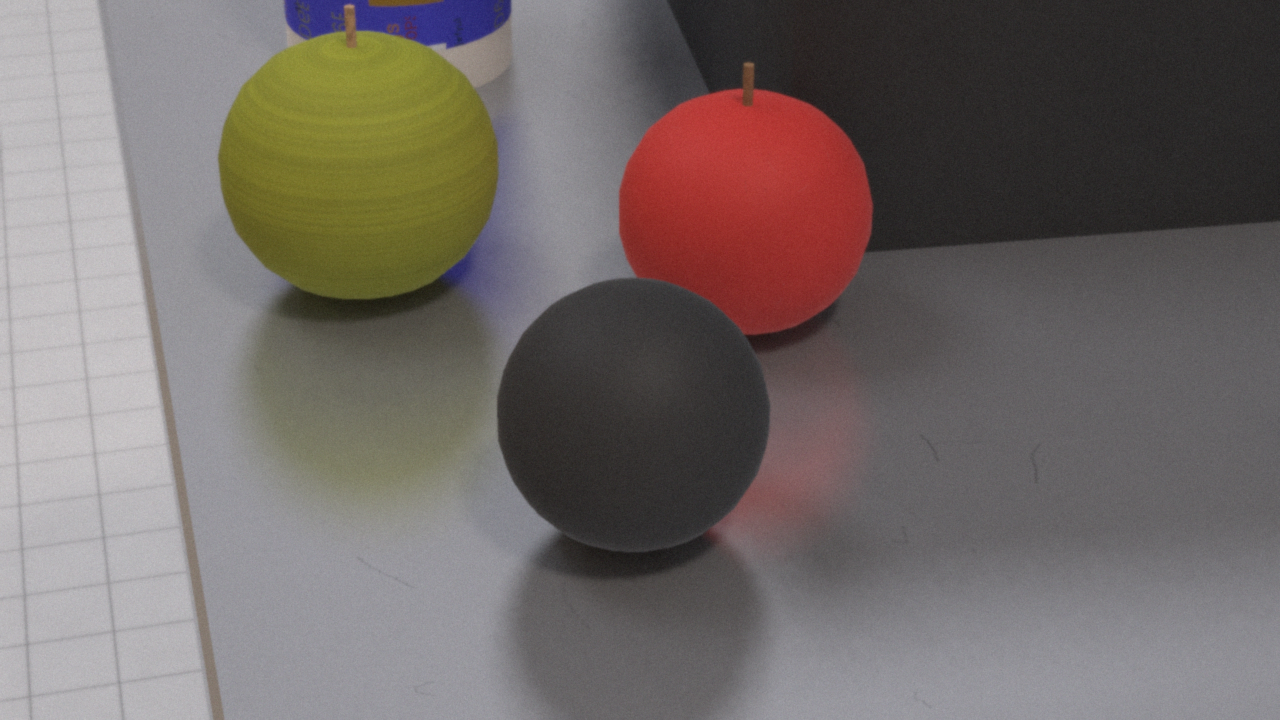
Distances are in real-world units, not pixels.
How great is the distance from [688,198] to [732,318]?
3.2 cm

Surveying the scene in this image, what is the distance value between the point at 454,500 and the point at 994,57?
18.5 centimetres

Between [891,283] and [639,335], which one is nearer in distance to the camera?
[639,335]

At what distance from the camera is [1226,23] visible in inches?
23.00

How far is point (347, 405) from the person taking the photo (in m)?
0.54

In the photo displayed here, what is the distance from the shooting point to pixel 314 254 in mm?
548

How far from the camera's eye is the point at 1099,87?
0.59m

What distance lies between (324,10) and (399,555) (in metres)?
0.24

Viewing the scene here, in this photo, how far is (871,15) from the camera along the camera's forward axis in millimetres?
567

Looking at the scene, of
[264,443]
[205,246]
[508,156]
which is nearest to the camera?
[264,443]

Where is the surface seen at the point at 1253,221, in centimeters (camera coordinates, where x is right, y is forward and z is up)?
(16.4, 61.5, 3.7)

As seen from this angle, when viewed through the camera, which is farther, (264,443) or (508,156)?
(508,156)

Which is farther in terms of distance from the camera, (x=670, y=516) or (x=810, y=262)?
(x=810, y=262)

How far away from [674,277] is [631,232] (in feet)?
0.05

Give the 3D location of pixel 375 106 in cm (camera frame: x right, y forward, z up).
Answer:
(-6.2, 54.1, 6.0)

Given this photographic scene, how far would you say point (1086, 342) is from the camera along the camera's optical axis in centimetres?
56.1

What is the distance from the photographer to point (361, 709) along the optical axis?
1.443ft

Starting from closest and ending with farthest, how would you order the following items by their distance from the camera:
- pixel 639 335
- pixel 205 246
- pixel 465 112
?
pixel 639 335, pixel 465 112, pixel 205 246

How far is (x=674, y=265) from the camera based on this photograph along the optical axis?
0.54m

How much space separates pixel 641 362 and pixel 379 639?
76 millimetres

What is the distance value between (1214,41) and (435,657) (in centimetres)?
26.8

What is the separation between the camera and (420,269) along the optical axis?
55.8cm

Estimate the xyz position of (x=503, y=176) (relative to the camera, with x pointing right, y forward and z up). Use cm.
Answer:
(-3.8, 63.9, 5.1)
